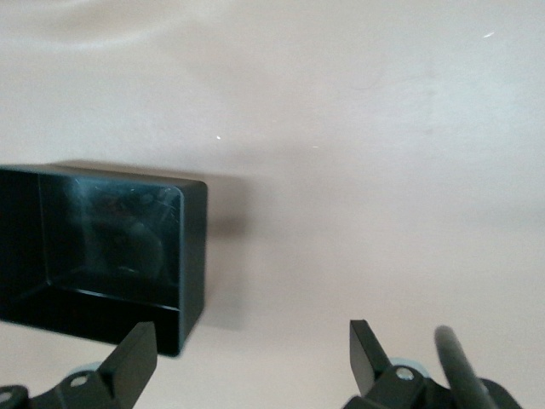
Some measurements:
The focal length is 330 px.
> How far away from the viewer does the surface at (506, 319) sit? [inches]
17.6 in
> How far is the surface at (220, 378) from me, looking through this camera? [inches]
22.3 in
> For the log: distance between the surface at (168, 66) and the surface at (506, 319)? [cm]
59.2 cm
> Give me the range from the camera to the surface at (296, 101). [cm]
44.7 cm
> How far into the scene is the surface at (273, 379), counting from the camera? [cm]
54.4 cm
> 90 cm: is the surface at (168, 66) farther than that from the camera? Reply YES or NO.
NO
